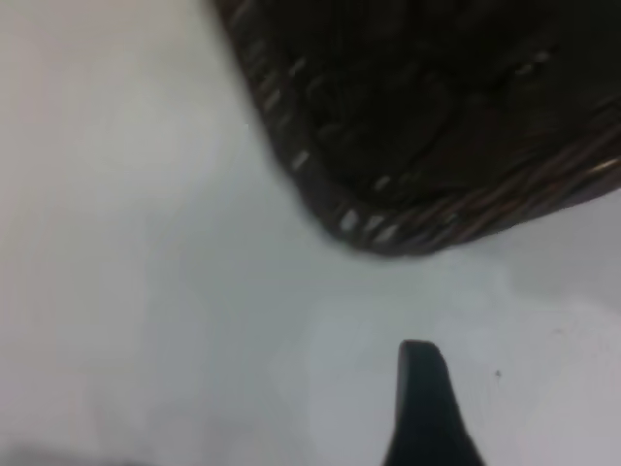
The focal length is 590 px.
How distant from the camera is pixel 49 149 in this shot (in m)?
0.348

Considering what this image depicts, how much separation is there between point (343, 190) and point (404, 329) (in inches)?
2.90

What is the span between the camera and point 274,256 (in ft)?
1.000

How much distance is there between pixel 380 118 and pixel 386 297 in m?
0.085

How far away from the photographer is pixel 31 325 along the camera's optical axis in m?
0.391

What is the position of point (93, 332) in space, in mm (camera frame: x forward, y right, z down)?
(370, -132, 59)

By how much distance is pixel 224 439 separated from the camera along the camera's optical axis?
0.348 meters

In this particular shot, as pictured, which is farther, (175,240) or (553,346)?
(175,240)

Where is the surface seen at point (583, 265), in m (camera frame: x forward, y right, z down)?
(0.246, 0.115, 0.011)

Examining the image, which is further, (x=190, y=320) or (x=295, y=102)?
(x=190, y=320)

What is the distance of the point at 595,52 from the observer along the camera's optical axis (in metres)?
0.226

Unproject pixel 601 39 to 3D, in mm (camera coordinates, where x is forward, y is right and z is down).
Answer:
(224, 111, -75)

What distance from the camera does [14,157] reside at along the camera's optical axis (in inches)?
14.20

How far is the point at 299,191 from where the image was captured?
290mm

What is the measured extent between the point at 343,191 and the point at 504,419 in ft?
0.424

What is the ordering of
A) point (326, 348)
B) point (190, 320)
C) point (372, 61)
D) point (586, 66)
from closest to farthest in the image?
point (586, 66) → point (372, 61) → point (326, 348) → point (190, 320)

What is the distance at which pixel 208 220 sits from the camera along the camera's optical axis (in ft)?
1.036

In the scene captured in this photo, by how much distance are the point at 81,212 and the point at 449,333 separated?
22.1 cm

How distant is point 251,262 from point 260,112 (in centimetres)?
7.9

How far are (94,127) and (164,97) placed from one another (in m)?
0.051

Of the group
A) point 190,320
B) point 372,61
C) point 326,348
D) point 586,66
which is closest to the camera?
point 586,66

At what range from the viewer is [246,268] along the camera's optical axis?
12.33 inches

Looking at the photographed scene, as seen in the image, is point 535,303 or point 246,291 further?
point 246,291
